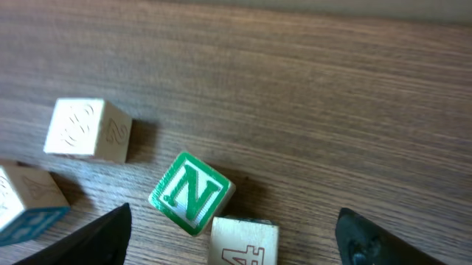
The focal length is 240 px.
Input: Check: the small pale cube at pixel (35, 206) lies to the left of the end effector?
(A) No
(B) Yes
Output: (B) Yes
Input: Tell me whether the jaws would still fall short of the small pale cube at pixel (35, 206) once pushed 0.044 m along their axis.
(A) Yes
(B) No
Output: (B) No
